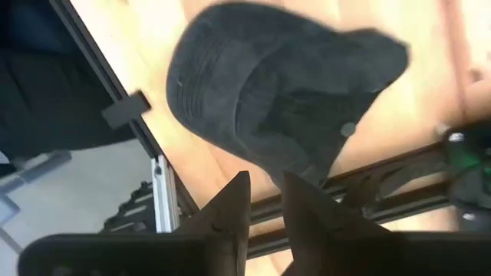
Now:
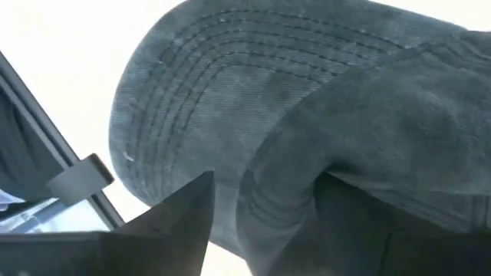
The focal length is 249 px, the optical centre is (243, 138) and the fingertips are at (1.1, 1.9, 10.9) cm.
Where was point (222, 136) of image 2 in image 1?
[231, 70]
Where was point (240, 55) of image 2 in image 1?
[241, 33]
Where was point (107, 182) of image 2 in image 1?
[147, 108]
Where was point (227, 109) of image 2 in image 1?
[235, 57]
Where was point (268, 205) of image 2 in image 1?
[257, 98]
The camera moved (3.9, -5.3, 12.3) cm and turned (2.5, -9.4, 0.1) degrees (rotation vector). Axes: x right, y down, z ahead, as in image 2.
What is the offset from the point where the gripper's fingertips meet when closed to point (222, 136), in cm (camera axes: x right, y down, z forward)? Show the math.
In image 1: (231, 70)
Lens distortion: small
With the camera's turn undone = (231, 70) rotated by (-2.5, 9.4, -0.1) degrees = (272, 81)
Shift in y = 81 - 136 = -55 px
Pixels from centre = 81 - 138 = -57 px
Depth = (focal length * move down - pixels from centre * move ahead) / shift = (249 * (-5.3) - (-57) * 12.3) / (-55) = (-1319.7 - (-701.1)) / (-55) = -618.6 / (-55) = 11.2 cm
Right of the camera = (x - centre x) * depth / focal length = (222 - 243) * 11.2 / 249 = -0.9 cm
Down from the camera = (y - centre y) * depth / focal length = (136 - 138) * 11.2 / 249 = -0.1 cm
From the fingertips = (right, down, depth) - fingertips = (-0.9, -0.1, 11.2) - (1.1, 1.9, 10.9) = (-2.0, -2.0, 0.3) cm
Between the fingers? maybe
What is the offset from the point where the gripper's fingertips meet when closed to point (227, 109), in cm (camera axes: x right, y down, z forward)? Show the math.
In image 1: (235, 57)
Lens distortion: small
With the camera's turn undone = (235, 57) rotated by (-2.5, 9.4, -0.1) degrees = (276, 68)
Shift in x = 276 - 227 = 49 px
Pixels from centre = 276 - 243 = 33 px
Depth = (focal length * move right - pixels from centre * move ahead) / shift = (249 * 3.9 - 33 * 12.3) / 49 = (971.1 - 405.9) / 49 = 565.2 / 49 = 11.5 cm
Right of the camera = (x - centre x) * depth / focal length = (227 - 243) * 11.5 / 249 = -0.7 cm
Down from the camera = (y - centre y) * depth / focal length = (109 - 138) * 11.5 / 249 = -1.3 cm
From the fingertips = (right, down, depth) - fingertips = (-0.7, -1.3, 11.5) - (1.1, 1.9, 10.9) = (-1.8, -3.2, 0.6) cm
Between the fingers? no
